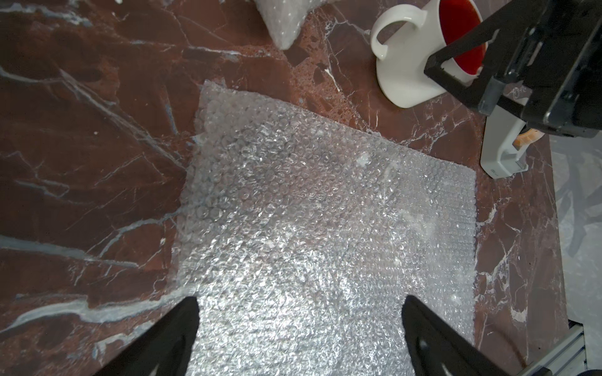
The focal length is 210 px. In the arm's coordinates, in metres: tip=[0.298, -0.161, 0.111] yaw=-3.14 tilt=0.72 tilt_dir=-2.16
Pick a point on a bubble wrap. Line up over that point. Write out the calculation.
Bubble wrap: pixel (327, 221)
Going straight down, the gripper lands at: (249, 260)
Gap right in the picture ≈ 0.079 m
Gap up in the picture ≈ 0.031 m
Picture right, in the arm's axes = (cos(yaw), sin(yaw)) = (cos(-3.14), sin(-3.14)) = (-1.000, -0.002)
Picture up, in the arm's axes = (-sin(yaw), cos(yaw)) = (0.002, -1.000)
Move = gap right · picture right + gap up · picture up = 0.079 · (-1.000, -0.002) + 0.031 · (0.002, -1.000) = (-0.079, -0.031) m
New position = tip + move = (0.298, -0.161) + (-0.079, -0.031) = (0.219, -0.192) m
Distance to move = √((-0.079)² + (-0.031)²) = 0.085 m
Lined up already (within 0.02 m)? 0.085 ≥ 0.02, so no
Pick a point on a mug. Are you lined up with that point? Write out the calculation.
Mug: pixel (437, 24)
Going straight down, the gripper lands at: (249, 260)
Gap right in the picture ≈ 0.146 m
Gap up in the picture ≈ 0.200 m
Picture right, in the arm's axes = (cos(yaw), sin(yaw)) = (cos(-3.14), sin(-3.14)) = (-1.000, -0.002)
Picture up, in the arm's axes = (-sin(yaw), cos(yaw)) = (0.002, -1.000)
Move = gap right · picture right + gap up · picture up = 0.146 · (-1.000, -0.002) + 0.200 · (0.002, -1.000) = (-0.146, -0.200) m
New position = tip + move = (0.298, -0.161) + (-0.146, -0.200) = (0.152, -0.361) m
Distance to move = √((-0.146)² + (-0.200)²) = 0.248 m
Lined up (within 0.02 m)? 0.248 ≥ 0.02, so no
